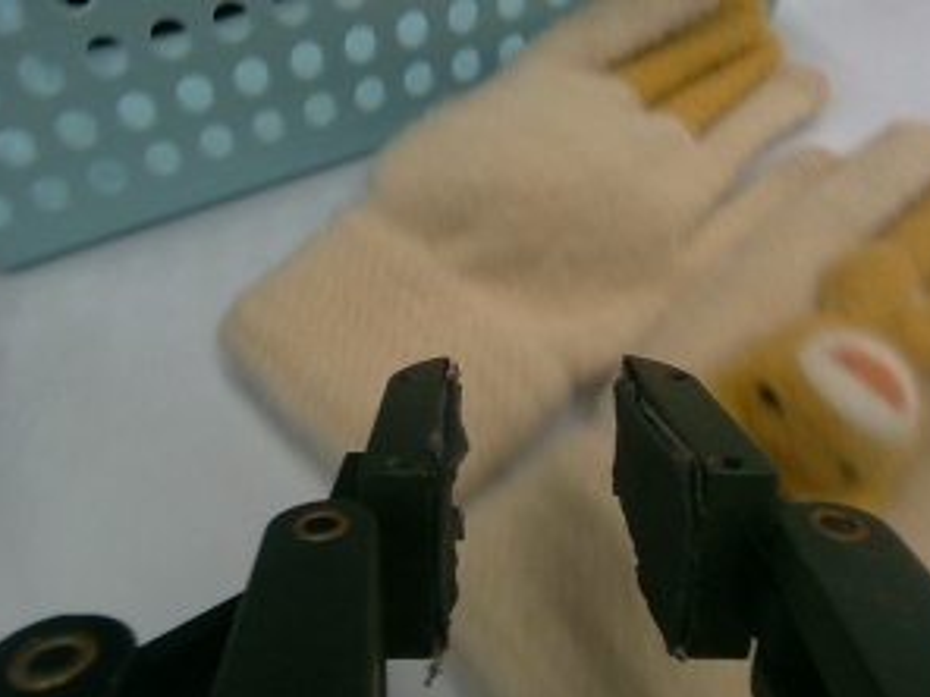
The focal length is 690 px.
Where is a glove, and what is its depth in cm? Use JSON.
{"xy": [501, 262], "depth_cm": 16.4}
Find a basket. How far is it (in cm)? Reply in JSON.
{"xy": [70, 117], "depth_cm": 16.8}
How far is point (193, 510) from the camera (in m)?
0.156
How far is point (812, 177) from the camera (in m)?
0.186
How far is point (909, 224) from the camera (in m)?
0.168
